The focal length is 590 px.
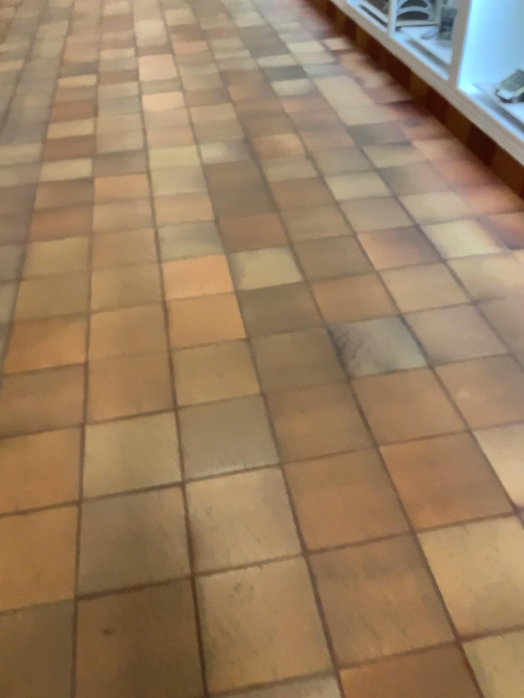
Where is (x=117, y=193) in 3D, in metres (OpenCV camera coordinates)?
(-0.64, -0.66, 2.61)

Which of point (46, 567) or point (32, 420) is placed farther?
point (32, 420)

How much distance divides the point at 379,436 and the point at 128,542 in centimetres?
69

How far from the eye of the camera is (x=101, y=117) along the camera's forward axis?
3.29 meters

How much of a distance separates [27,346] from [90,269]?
428 mm

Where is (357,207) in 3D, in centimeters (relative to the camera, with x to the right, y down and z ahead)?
(40, -56, 244)

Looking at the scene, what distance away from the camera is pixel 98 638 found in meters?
1.20

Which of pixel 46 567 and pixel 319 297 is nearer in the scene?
pixel 46 567

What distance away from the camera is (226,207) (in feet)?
8.15

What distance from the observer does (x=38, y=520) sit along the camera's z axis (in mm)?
1409

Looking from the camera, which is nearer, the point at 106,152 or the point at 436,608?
the point at 436,608

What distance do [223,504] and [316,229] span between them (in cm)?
128

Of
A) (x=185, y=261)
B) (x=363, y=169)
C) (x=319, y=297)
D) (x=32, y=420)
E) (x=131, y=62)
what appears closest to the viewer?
(x=32, y=420)

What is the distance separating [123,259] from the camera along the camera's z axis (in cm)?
222

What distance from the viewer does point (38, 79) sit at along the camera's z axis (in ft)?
12.6

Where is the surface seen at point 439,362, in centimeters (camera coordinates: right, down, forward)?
(53, 6, 175)

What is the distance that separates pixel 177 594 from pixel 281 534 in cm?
26

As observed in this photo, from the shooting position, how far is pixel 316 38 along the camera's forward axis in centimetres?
424

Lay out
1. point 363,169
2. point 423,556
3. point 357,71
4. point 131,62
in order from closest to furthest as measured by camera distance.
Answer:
point 423,556, point 363,169, point 357,71, point 131,62

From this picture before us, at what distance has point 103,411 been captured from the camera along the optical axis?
1654mm

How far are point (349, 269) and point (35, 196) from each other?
1482 millimetres

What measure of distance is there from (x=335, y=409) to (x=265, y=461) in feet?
0.85

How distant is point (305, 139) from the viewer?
9.69ft
